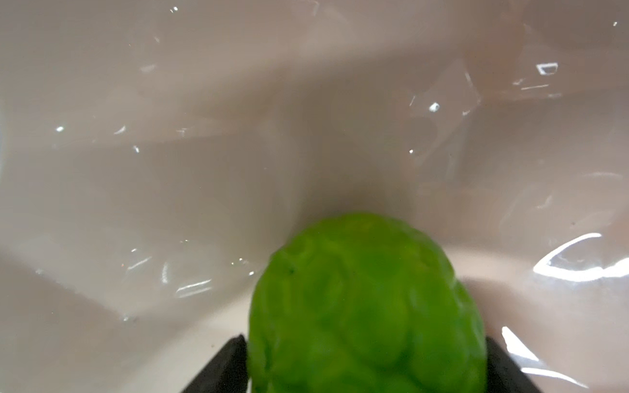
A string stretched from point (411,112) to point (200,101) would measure 5 cm.
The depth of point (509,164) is 9 cm.
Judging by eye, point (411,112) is 8 cm from the camera.
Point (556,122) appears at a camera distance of 9 cm.
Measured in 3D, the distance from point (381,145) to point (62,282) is 10 cm.
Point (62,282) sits 10 cm from the camera.
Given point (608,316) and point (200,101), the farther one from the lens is point (608,316).
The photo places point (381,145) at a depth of 9 cm.
